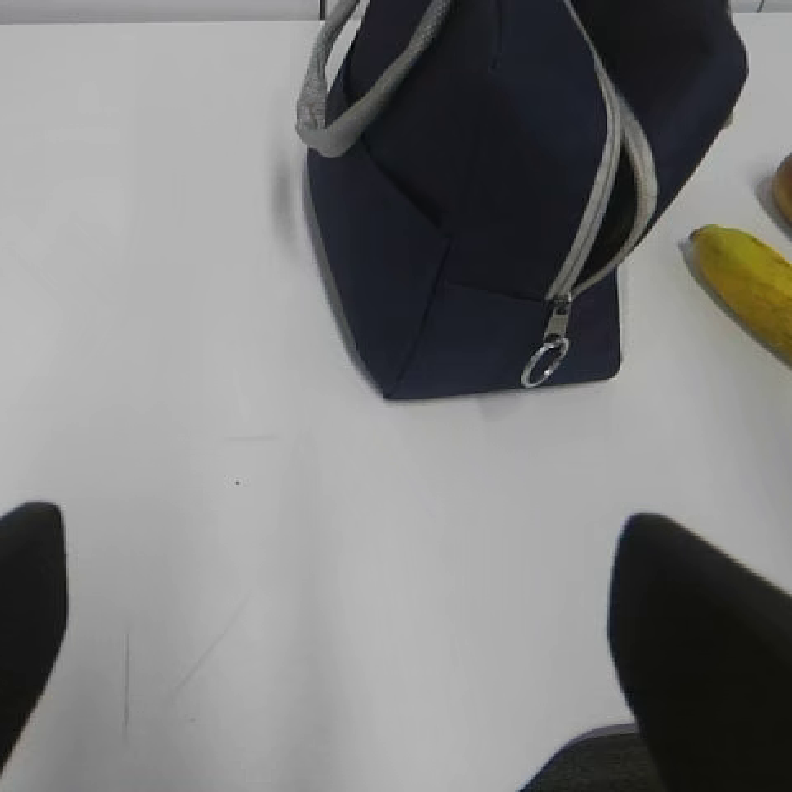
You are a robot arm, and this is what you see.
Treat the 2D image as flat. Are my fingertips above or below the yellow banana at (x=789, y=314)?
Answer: below
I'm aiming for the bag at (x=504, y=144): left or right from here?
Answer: right
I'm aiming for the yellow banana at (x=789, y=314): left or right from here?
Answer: right
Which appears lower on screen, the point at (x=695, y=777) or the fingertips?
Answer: the point at (x=695, y=777)
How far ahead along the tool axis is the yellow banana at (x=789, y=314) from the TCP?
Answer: 34.3 cm
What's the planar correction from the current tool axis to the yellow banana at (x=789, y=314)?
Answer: 25.5 cm right and 6.5 cm down
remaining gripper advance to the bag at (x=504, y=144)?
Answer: 23.5 cm
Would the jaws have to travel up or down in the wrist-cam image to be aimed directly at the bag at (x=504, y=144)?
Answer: up
